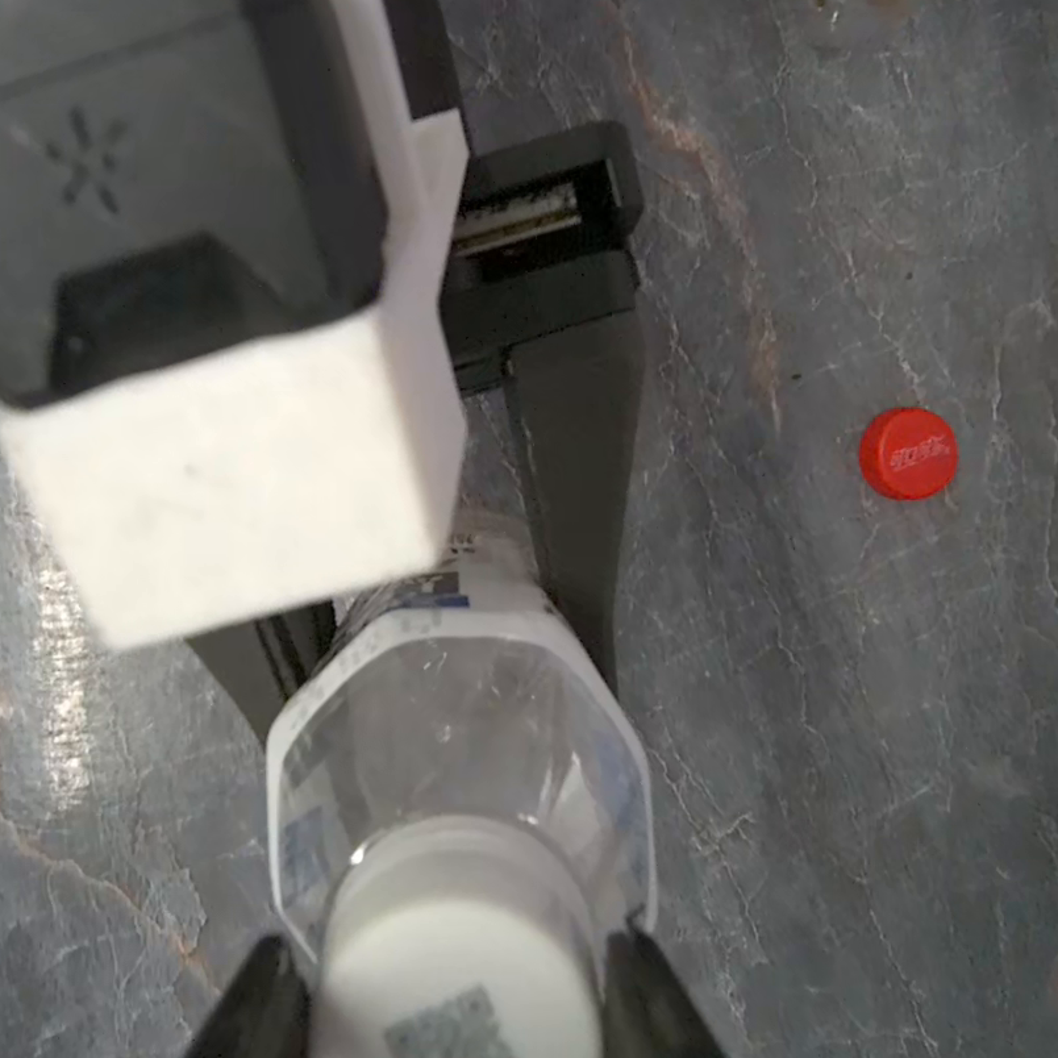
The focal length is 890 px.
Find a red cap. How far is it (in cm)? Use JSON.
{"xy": [907, 449], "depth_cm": 29.6}
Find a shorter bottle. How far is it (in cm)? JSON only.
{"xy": [478, 1024], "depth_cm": 8.7}
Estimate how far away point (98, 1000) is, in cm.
29.8
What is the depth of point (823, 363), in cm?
30.5
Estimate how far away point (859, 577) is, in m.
0.31
